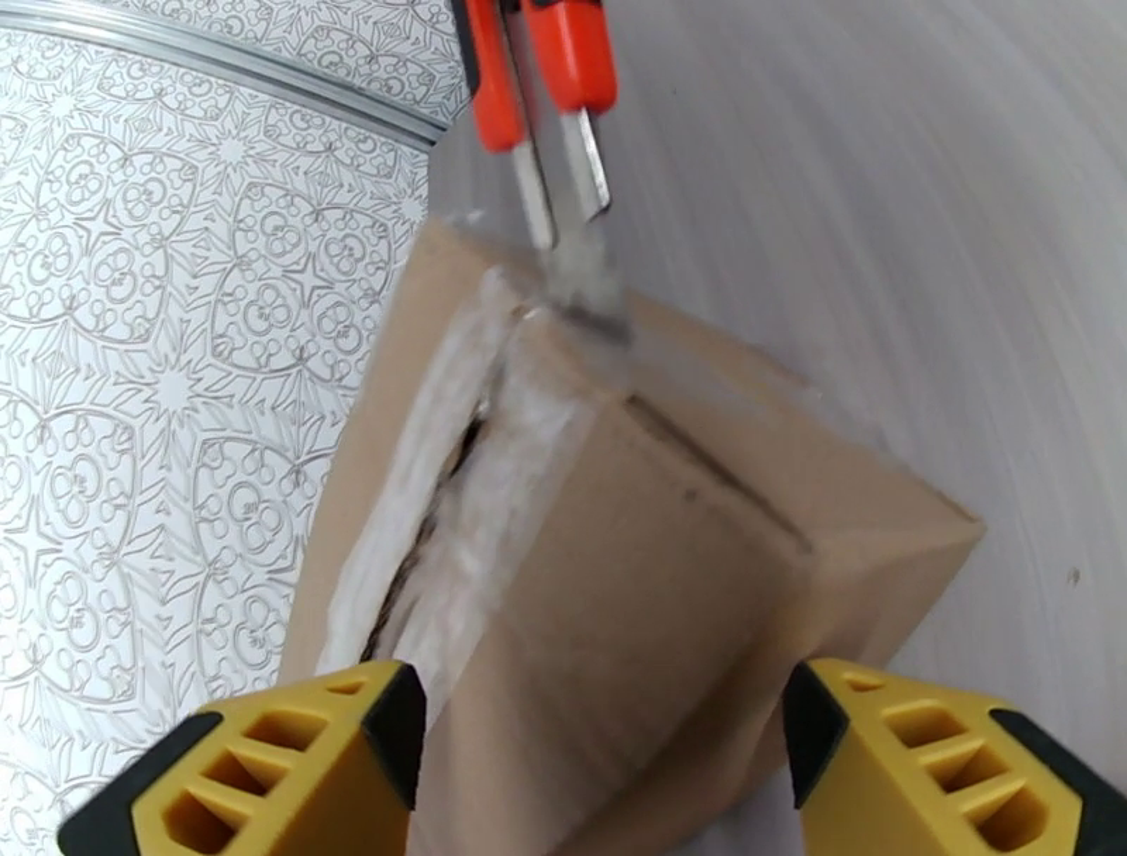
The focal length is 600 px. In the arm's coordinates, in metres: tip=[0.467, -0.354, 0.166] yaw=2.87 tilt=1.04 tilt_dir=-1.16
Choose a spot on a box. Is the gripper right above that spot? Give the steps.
Box: pixel (634, 562)
Where the gripper would land: (611, 700)
Offset right in the image ≈ 0.010 m
Offset up in the image ≈ 0.024 m
Image right, in the arm's axes = (cos(yaw), sin(yaw)) = (cos(2.87), sin(2.87)) = (-0.963, 0.268)
Image up, in the arm's axes = (-sin(yaw), cos(yaw)) = (-0.268, -0.963)
Move = offset right × image right + offset up × image up = 0.010 × (-0.963, 0.268) + 0.024 × (-0.268, -0.963) = (-0.016, -0.020) m
Goal = tip + move = (0.467, -0.354) + (-0.016, -0.020) = (0.451, -0.374) m
Distance to move = √((-0.016)² + (-0.020)²) = 0.026 m
Lined up (within 0.02 m)? 0.026 ≥ 0.02, so no
